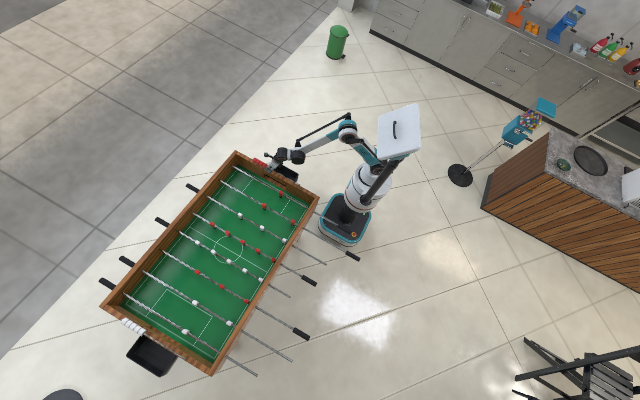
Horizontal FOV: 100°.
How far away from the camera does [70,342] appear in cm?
211.6

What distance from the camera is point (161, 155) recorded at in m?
2.899

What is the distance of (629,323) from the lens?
2997mm

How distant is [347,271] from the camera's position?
2713 millimetres

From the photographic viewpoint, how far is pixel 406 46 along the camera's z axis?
13.889 ft

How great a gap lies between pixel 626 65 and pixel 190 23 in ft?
19.030

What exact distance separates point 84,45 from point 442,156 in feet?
15.465

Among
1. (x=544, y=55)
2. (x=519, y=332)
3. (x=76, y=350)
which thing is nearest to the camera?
(x=76, y=350)

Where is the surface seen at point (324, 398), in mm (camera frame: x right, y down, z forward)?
(37, 1644, 2240)

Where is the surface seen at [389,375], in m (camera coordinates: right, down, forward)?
(0.614, 1.551, 2.390)

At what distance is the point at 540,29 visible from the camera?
11.707ft

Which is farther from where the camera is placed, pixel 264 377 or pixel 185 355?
pixel 264 377

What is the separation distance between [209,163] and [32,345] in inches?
79.27

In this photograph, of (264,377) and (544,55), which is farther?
(544,55)

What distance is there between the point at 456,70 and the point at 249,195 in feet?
12.804

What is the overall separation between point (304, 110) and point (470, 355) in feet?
10.604

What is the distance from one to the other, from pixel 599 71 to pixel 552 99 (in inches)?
21.33

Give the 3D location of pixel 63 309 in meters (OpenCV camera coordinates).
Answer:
(-2.082, 0.889, 2.196)

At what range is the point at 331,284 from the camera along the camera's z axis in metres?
2.634

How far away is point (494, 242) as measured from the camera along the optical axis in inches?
123.67

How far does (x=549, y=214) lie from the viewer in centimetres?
288.1

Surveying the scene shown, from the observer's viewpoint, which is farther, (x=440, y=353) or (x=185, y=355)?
(x=440, y=353)

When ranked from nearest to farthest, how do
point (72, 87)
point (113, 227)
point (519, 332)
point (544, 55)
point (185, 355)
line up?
point (185, 355)
point (113, 227)
point (519, 332)
point (72, 87)
point (544, 55)
